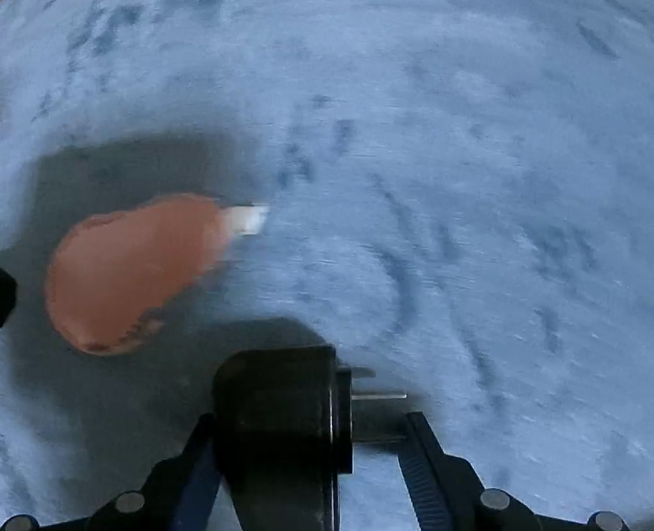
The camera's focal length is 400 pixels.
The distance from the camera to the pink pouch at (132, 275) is 4.5 inches.
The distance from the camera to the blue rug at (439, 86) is 5.5 inches.
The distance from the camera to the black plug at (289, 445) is 3.8 inches.
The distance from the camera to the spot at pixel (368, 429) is 4.5 inches.
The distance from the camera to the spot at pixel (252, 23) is 5.8 inches.
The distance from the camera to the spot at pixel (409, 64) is 5.5 inches.
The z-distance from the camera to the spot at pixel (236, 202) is 5.2 inches.
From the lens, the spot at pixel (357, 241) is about 5.1 inches away.
